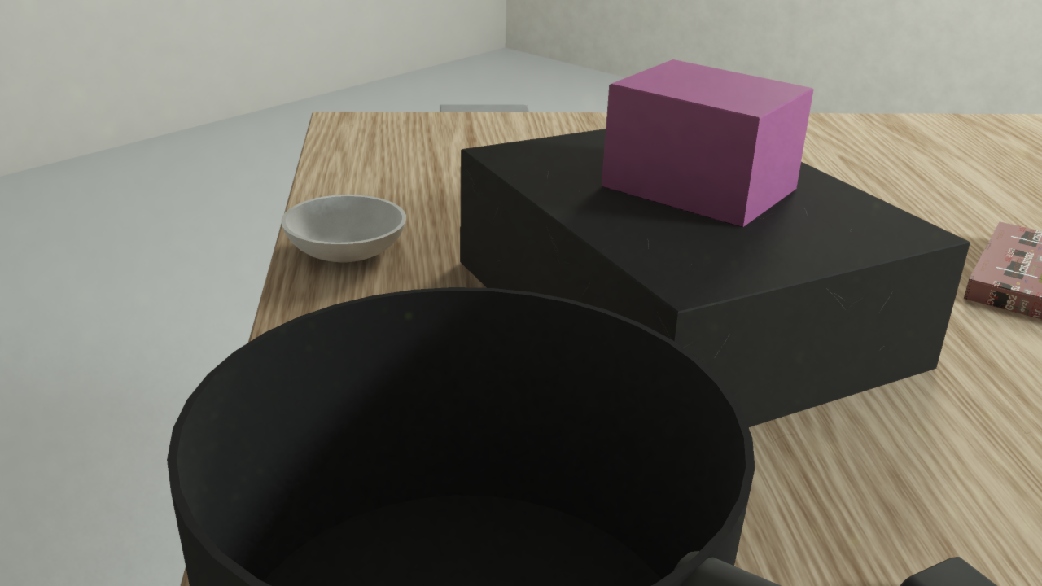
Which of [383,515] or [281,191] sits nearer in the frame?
[383,515]

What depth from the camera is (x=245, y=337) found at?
224.1 centimetres

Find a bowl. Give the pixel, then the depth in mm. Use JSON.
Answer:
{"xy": [343, 226], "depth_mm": 755}

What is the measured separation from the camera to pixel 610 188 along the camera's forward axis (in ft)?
2.046

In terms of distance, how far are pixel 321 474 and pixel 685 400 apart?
0.544 ft

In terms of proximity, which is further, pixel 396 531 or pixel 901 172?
pixel 901 172

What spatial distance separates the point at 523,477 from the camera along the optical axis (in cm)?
47.8

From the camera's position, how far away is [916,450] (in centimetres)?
53.8

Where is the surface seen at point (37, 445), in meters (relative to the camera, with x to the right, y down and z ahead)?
(-0.903, 0.285, 1.867)

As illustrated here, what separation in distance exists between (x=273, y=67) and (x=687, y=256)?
11.083ft

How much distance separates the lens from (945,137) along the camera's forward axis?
101.4 centimetres

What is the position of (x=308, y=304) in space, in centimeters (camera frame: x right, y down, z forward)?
(-14.0, 0.8, 65.8)

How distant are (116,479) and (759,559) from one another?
1583 millimetres

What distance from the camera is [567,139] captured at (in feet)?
2.313

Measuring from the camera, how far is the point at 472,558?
44.7 cm

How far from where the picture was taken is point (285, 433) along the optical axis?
42.1 centimetres

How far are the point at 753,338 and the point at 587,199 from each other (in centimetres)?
14.4

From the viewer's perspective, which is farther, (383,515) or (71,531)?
(71,531)
